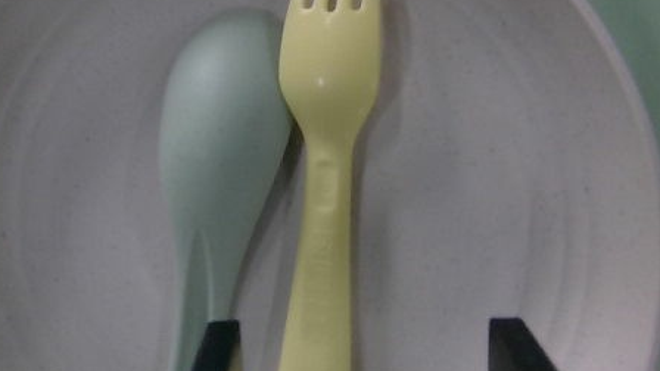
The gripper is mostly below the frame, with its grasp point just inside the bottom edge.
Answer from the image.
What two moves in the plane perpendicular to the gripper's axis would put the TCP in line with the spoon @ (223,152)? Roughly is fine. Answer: Left: 3 centimeters, then up: 5 centimeters.
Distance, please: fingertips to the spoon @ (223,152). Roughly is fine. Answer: 6 centimeters.
